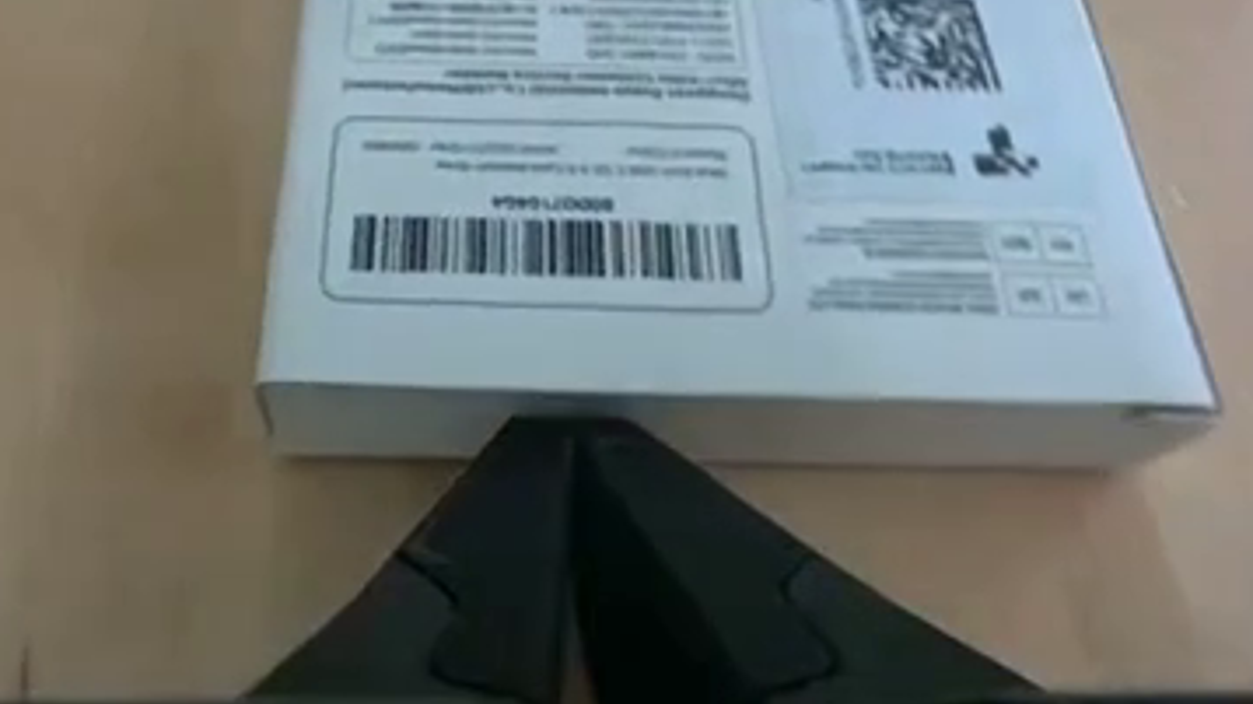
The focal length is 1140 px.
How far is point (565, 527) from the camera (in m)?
0.08
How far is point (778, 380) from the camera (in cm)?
9.8
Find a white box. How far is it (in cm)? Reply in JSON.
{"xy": [715, 194], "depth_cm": 10.8}
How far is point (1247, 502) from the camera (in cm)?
10.4
